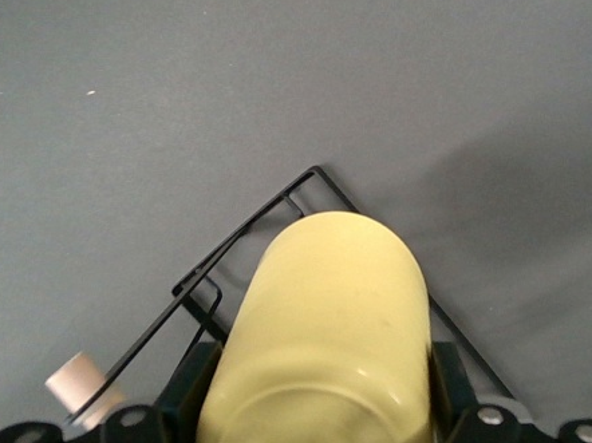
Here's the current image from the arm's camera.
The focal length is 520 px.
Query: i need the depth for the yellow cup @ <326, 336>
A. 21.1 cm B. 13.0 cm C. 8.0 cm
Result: B
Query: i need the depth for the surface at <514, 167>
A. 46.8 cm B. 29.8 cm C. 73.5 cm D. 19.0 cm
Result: B
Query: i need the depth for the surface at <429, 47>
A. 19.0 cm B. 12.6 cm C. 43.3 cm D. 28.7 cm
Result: D
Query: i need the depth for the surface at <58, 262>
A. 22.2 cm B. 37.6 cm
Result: B
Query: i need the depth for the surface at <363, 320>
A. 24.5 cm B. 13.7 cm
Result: B
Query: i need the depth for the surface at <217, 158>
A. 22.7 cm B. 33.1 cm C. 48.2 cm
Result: B
